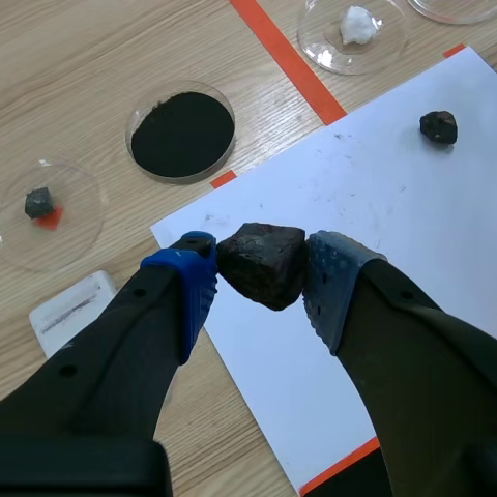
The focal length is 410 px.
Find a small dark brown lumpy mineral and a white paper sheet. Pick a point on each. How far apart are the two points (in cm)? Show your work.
Small dark brown lumpy mineral: pixel (437, 124), depth ≈ 29.5 cm
White paper sheet: pixel (458, 214), depth ≈ 29.1 cm
Difference in the image plane ≈ 6.8 cm
Depth difference = 29.5 - 29.1 = 0.4 cm
Total distance = √(difference in the image plane² + depth difference²) = √(6.8² + 0.4²) = 6.8 cm
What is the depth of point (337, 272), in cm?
12.4
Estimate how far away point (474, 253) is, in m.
0.282
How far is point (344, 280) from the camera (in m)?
0.120
